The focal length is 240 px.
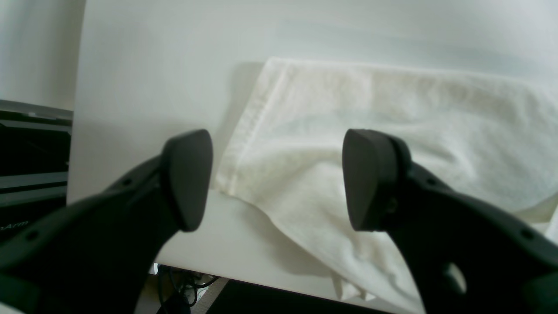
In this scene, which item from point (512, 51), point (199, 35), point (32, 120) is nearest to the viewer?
point (512, 51)

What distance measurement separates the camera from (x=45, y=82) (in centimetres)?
35.9

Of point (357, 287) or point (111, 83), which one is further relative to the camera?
point (111, 83)

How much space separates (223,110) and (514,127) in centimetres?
23.1

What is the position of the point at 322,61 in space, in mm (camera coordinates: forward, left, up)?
(200, -33, 83)

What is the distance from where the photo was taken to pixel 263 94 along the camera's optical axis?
209 millimetres

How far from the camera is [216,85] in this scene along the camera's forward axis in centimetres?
22.2

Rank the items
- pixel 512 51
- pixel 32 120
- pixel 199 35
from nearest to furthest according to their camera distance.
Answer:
pixel 512 51, pixel 199 35, pixel 32 120

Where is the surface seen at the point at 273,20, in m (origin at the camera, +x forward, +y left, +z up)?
(0.212, 0.010, 0.125)

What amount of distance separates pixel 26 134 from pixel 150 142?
109.5cm

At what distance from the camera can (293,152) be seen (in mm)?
203

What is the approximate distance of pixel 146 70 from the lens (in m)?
0.24

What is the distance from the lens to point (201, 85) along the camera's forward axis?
0.23 metres

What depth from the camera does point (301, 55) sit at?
8.14 inches

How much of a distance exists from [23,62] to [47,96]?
0.175 feet

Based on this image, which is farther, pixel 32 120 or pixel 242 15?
pixel 32 120

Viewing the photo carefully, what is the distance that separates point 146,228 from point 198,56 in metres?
0.20

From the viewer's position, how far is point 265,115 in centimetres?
21.0

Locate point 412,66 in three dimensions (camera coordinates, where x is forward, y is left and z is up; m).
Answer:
(0.187, -0.102, 0.074)

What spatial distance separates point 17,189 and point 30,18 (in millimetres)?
825

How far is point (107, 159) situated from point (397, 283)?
11.40 inches

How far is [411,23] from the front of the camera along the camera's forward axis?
0.19 meters
